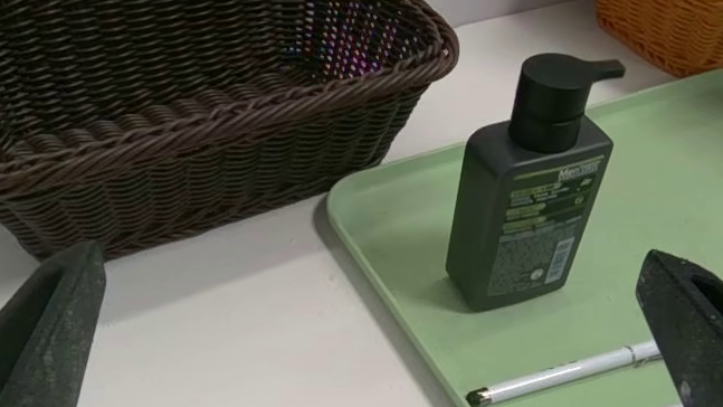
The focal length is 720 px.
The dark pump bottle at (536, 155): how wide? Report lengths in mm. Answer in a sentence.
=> The real width of the dark pump bottle at (536, 155) is roughly 68 mm.
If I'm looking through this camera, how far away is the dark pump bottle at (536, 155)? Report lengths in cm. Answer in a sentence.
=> From the viewpoint of this photo, the dark pump bottle at (536, 155) is 32.8 cm away.
